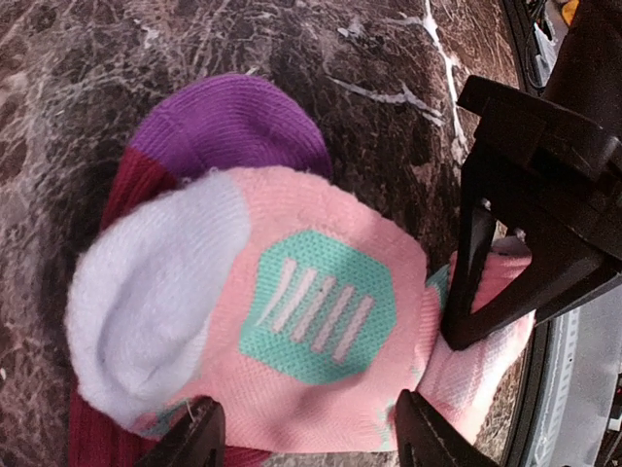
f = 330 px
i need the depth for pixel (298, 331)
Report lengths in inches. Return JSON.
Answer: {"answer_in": 3.8}
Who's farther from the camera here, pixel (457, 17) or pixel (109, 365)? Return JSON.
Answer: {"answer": "pixel (457, 17)"}
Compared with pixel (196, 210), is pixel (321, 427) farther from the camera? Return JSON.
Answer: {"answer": true}
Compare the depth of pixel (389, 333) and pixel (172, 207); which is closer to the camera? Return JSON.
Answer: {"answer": "pixel (172, 207)"}
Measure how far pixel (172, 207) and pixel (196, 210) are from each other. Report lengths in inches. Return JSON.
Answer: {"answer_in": 0.2}
